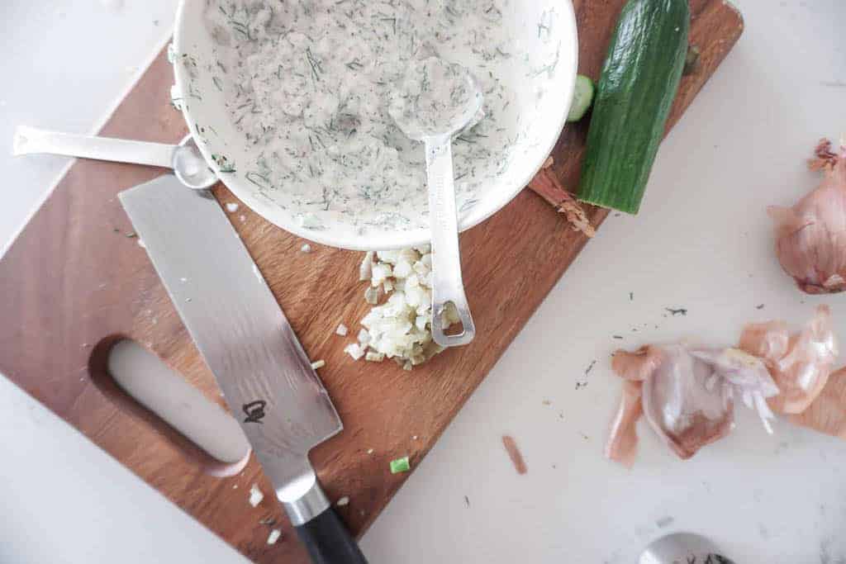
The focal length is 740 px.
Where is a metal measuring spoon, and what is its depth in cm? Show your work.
Location: (434, 125)
Edges: (434, 57), (452, 346)
Apparent span = √((452 − 434)² + (346 − 57)²) = 290 px
Physical span ≈ 14.1 cm
Depth = focal length × physical span ÷ apparent span = 740 × 14.1 ÷ 290 = 36.0 cm
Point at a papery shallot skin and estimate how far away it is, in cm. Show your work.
Location: (667, 401)
Edges: (623, 393), (733, 415)
Apparent span = √((733 − 623)² + (415 − 393)²) = 112 px
Physical span ≈ 6.8 cm
Depth = focal length × physical span ÷ apparent span = 740 × 6.8 ÷ 112 = 44.9 cm
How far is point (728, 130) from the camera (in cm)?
45.2
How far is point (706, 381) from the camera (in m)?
0.45
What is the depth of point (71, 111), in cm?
44.0
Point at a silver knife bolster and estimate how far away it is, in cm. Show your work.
Location: (306, 504)
Edges: (286, 513), (325, 494)
Apparent span = √((325 − 286)² + (513 − 494)²) = 43 px
Physical span ≈ 2.3 cm
Depth = focal length × physical span ÷ apparent span = 740 × 2.3 ÷ 43 = 39.6 cm
